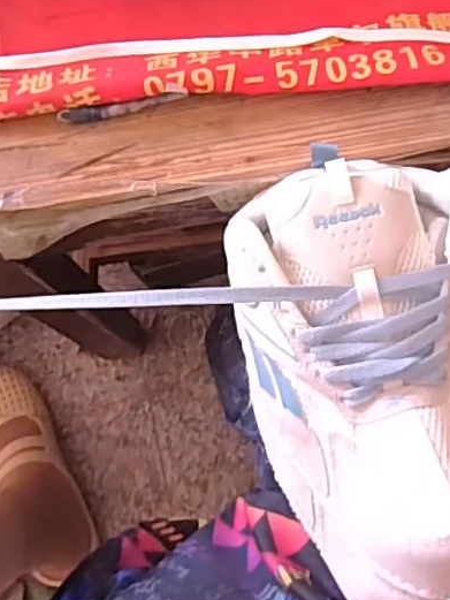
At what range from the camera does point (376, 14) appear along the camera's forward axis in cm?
39.9

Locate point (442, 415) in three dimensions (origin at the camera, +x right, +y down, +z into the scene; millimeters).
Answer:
(110, 56, 331)

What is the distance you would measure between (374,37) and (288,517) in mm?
292

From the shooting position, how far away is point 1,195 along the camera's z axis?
16.22 inches

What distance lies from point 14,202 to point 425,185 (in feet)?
0.814

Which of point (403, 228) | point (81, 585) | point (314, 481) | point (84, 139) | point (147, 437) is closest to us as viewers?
point (403, 228)

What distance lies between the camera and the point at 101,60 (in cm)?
41.8

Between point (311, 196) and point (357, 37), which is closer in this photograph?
point (311, 196)

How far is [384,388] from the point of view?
33.4 cm

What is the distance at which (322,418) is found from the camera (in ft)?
1.157

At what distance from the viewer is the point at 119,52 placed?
0.421 metres

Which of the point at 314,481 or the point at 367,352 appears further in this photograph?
the point at 314,481

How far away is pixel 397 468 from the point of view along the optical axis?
1.072 feet

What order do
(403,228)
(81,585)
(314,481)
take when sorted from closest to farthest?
(403,228)
(314,481)
(81,585)

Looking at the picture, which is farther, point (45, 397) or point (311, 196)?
point (45, 397)

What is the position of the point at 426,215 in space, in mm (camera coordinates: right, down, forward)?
(122, -51, 383)

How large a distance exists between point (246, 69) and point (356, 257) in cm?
14.4

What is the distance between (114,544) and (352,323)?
0.309m

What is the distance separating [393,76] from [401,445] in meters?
0.213

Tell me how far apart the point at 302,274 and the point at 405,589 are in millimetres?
154

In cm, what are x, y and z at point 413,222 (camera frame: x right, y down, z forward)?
(10.0, -4.1, 33.7)

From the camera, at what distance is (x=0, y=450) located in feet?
2.622

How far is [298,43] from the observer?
15.71 inches
